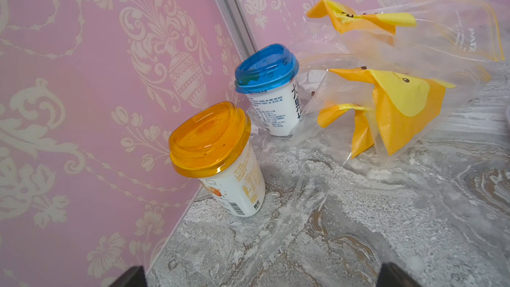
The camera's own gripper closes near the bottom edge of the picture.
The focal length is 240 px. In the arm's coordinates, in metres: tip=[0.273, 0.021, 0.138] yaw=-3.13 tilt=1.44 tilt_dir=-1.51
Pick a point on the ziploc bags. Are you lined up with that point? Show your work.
Ziploc bags: at (401, 106)
Where the gripper would land, going straight down: below the picture
Error right in the picture ≈ 0.124 m
Error up in the picture ≈ 0.161 m
Picture right, in the arm's axes = (cos(yaw), sin(yaw)) = (cos(-3.13), sin(-3.13)) = (-1.000, -0.012)
Picture up, in the arm's axes = (-sin(yaw), cos(yaw)) = (0.012, -1.000)
Move = error right × picture right + error up × picture up = 0.124 × (-1.000, -0.012) + 0.161 × (0.012, -1.000) = (-0.122, -0.162) m
Goal = tip + move = (0.273, 0.021) + (-0.122, -0.162) = (0.151, -0.141) m
Distance to move = √((-0.122)² + (-0.162)²) = 0.203 m
Lined up (within 0.02 m)? 0.203 ≥ 0.02, so no
